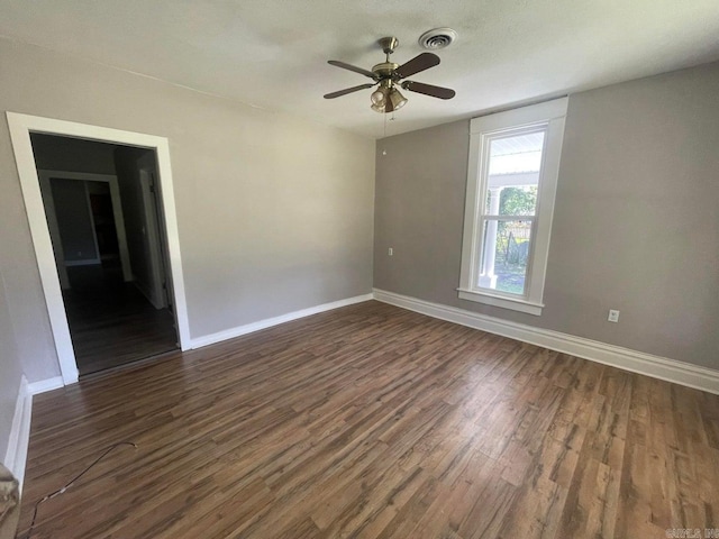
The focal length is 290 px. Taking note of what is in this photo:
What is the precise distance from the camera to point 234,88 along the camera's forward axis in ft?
9.03

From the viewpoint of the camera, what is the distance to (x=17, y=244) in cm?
215

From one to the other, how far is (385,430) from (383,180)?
363 centimetres

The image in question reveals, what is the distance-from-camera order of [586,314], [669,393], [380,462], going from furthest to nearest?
[586,314]
[669,393]
[380,462]

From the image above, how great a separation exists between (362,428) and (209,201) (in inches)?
104

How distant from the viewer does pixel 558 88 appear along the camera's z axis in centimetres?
269

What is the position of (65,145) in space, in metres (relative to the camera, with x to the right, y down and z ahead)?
(-5.38, -2.27, 5.27)

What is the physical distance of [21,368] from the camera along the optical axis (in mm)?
2217

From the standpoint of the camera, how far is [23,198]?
2133 millimetres

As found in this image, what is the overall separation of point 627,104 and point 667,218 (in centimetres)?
106

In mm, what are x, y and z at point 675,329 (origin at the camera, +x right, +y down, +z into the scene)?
(2753, 523, 2506)

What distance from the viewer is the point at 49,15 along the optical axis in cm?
173

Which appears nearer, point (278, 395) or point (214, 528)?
point (214, 528)

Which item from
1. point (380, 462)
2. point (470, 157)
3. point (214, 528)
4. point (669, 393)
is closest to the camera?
point (214, 528)

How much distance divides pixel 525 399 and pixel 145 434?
276 cm

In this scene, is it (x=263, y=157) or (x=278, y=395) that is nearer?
(x=278, y=395)

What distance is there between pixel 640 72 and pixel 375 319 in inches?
140

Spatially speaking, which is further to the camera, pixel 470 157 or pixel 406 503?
pixel 470 157

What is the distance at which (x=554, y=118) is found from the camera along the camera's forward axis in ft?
9.57

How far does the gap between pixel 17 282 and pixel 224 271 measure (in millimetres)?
1503

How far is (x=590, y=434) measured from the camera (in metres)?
1.93

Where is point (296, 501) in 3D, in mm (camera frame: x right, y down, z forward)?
(-322, 1177, 1461)

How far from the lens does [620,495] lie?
4.93ft
